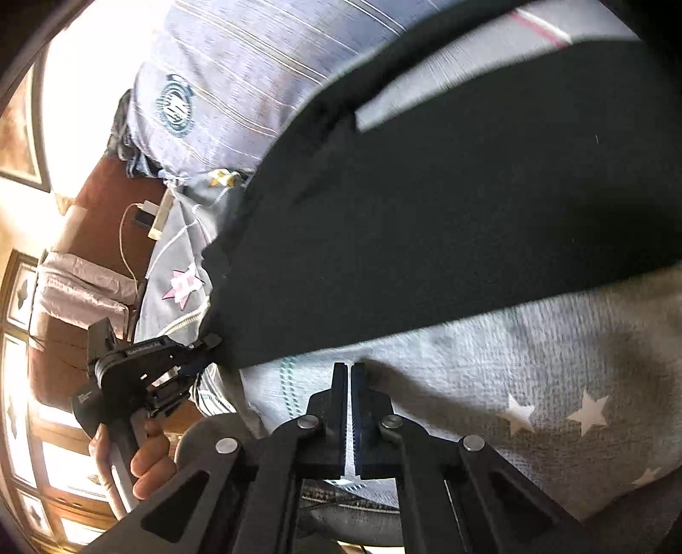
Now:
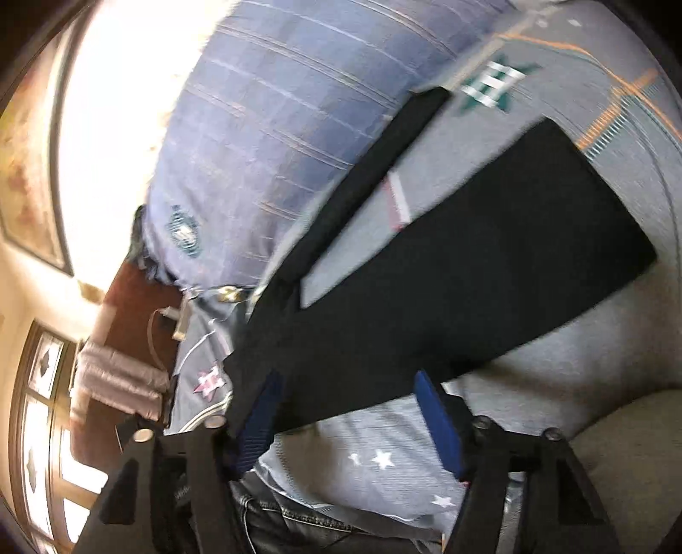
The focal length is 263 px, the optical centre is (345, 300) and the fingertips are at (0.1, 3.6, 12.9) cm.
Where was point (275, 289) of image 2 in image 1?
[311, 120]
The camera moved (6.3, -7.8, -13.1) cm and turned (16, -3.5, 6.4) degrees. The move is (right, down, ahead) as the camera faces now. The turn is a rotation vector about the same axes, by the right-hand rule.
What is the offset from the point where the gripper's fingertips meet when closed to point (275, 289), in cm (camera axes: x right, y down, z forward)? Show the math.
Same point in image 1: (311, 120)
Lens distortion: too large to triangulate
Depth by eye ≈ 36.2 cm
Right of the camera ≈ -9.8 cm
Down from the camera ≈ -1.5 cm
From the fingertips = (right, down, depth) − fingertips = (-9.8, -1.5, 36.2) − (0.1, 3.6, 12.9) = (-9.9, -5.1, 23.3) cm
Is that point where the fingertips would close? no
